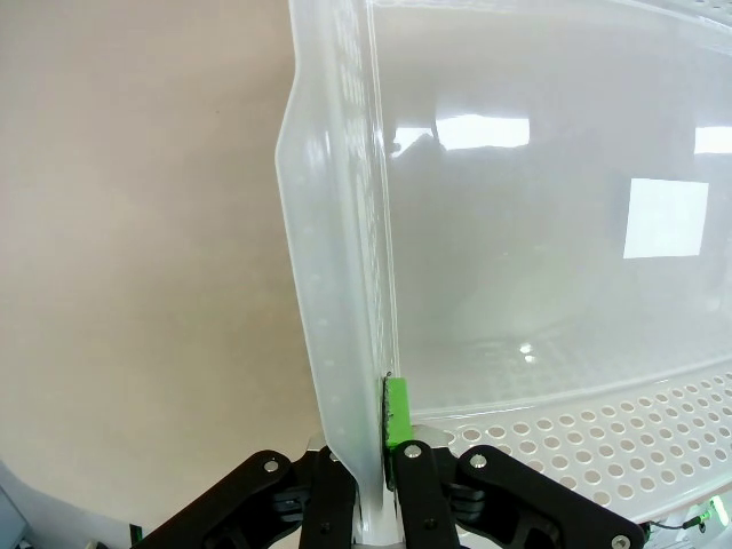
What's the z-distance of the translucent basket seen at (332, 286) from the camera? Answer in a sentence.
The image puts the translucent basket seen at (332, 286) at a depth of 84 mm.

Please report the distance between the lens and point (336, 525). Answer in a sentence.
Along the camera's viewing axis, point (336, 525) is 76 mm out.

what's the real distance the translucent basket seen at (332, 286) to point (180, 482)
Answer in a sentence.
As the crow flies, the translucent basket seen at (332, 286) to point (180, 482) is 259 mm.

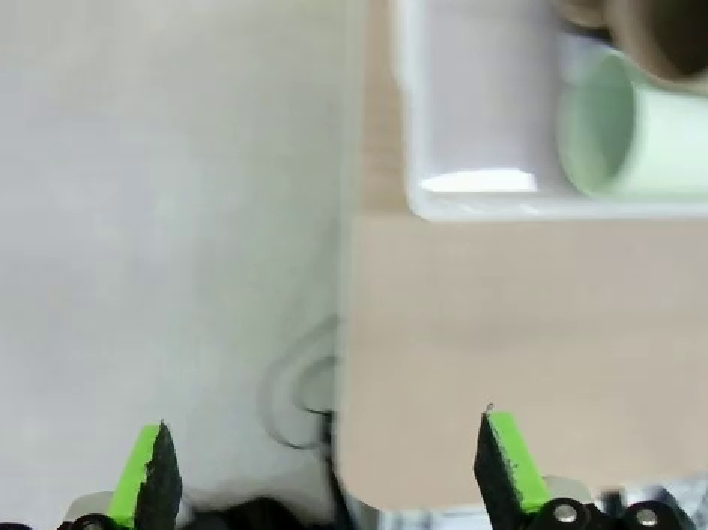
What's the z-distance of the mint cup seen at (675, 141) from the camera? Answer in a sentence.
The image puts the mint cup seen at (675, 141) at a depth of 248 mm.

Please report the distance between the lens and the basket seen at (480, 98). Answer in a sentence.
Along the camera's viewing axis, the basket seen at (480, 98) is 328 mm out.

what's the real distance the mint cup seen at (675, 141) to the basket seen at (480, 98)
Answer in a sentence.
As the crow flies, the mint cup seen at (675, 141) to the basket seen at (480, 98) is 127 mm.

